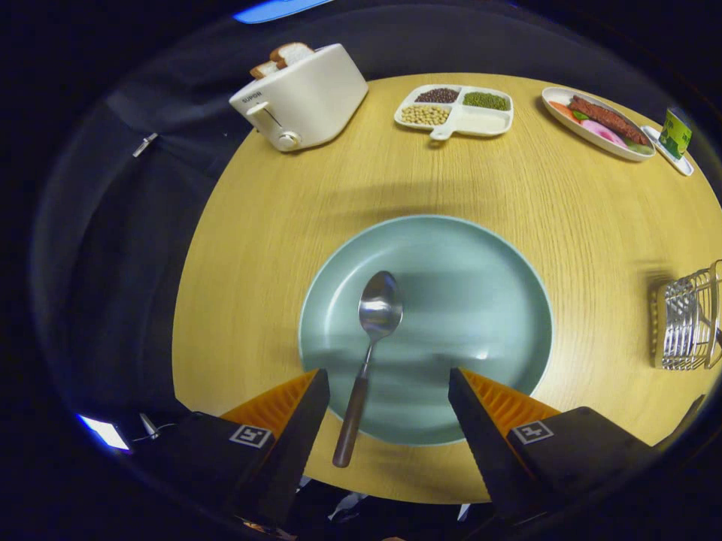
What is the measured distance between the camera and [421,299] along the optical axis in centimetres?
19.7

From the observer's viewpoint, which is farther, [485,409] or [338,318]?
[338,318]

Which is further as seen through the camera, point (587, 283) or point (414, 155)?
point (414, 155)

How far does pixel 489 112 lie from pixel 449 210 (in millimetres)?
198

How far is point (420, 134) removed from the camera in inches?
10.87

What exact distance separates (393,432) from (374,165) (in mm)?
324

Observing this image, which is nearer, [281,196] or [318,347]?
[318,347]

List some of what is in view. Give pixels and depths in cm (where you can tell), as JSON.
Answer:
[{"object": "green plate", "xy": [489, 300], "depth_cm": 17.3}, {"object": "wire holder", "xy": [693, 319]}]

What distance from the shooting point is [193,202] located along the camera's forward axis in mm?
688

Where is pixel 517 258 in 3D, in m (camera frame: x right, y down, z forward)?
(0.116, -0.012, 0.158)

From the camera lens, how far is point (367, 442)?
17.8 centimetres

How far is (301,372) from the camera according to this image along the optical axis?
222 millimetres

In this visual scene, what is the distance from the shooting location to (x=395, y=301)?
0.200 m

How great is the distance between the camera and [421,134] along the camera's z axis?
276 mm

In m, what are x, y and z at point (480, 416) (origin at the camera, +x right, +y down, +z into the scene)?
(0.050, 0.072, 0.079)

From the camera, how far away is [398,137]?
286 mm

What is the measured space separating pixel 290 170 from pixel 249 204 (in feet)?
0.296

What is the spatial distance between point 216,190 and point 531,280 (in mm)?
568
